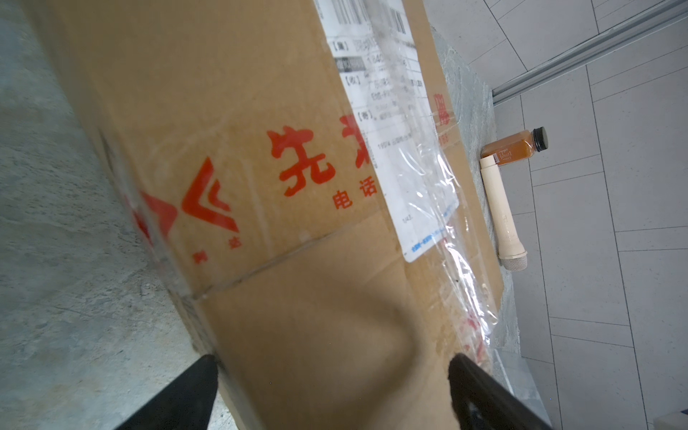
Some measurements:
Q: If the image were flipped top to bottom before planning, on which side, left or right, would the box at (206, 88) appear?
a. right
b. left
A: b
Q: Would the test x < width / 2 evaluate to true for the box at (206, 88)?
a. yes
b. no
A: a
